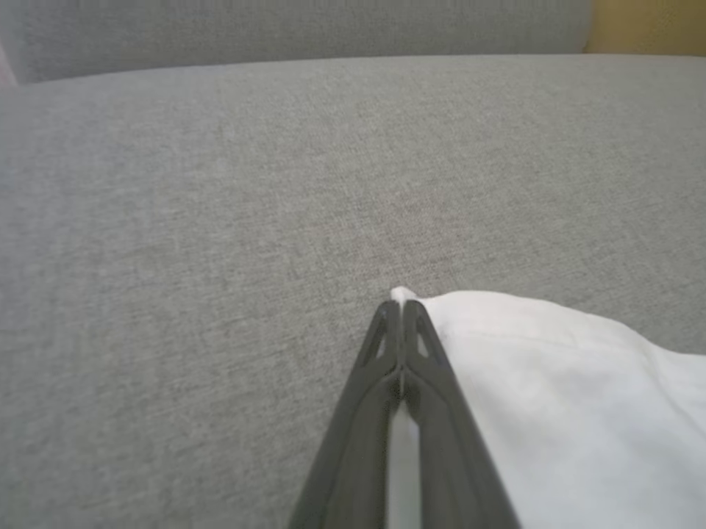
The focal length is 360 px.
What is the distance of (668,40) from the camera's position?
14.85 inches

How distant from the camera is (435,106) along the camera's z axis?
165 mm

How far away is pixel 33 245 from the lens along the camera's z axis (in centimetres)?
11.4

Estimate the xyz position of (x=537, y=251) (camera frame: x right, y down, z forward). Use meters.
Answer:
(0.068, -0.005, 0.125)

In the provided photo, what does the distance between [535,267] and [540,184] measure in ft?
0.139

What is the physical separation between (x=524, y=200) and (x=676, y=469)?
0.100 metres

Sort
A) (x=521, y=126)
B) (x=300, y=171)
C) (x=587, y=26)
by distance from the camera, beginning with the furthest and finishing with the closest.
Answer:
(x=587, y=26)
(x=521, y=126)
(x=300, y=171)

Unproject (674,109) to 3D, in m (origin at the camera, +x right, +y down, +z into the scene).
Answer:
(0.191, -0.094, 0.191)

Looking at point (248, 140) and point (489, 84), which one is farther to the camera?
point (489, 84)

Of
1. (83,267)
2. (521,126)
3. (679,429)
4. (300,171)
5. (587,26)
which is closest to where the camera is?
(679,429)

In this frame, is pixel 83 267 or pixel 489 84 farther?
pixel 489 84

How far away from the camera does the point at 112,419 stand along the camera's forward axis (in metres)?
0.092

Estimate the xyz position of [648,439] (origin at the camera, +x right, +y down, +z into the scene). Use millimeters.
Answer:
(79, 47, 84)

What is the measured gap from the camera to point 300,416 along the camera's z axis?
94 mm

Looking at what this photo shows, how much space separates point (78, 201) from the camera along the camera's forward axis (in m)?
0.122

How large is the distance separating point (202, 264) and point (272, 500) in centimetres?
6.8

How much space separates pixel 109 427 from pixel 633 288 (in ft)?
0.555

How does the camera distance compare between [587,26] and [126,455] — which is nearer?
[126,455]

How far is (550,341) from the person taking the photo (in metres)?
0.097

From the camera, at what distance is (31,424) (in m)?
0.090

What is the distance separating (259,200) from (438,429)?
9.5cm

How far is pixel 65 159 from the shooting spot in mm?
131

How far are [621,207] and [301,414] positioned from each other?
0.150 m
